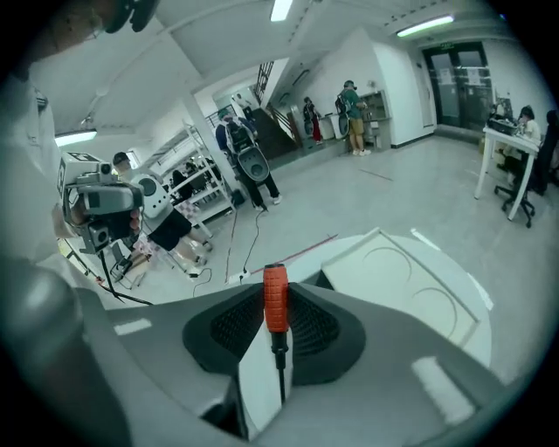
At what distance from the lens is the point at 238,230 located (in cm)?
193.2

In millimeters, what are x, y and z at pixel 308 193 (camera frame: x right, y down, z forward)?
(476, -413, 2021)

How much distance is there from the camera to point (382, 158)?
2.010m

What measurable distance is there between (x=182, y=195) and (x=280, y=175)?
2.716 metres

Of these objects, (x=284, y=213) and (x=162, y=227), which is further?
(x=284, y=213)

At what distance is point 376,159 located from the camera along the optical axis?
206.2 cm

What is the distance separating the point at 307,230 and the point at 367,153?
96.49 inches

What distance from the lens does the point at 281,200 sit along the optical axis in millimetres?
2176

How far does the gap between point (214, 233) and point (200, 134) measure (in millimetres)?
2027

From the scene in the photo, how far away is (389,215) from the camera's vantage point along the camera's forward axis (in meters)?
1.087

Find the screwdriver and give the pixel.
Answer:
(277, 301)

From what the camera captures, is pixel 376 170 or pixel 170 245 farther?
pixel 376 170

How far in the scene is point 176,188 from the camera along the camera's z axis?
220.8cm

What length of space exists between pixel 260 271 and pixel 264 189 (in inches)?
82.16

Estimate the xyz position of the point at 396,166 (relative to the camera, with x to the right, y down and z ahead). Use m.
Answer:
(1.932, -0.870, 1.632)

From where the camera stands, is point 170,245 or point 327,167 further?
point 327,167

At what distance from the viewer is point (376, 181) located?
62.23 inches

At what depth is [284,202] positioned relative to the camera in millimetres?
2094
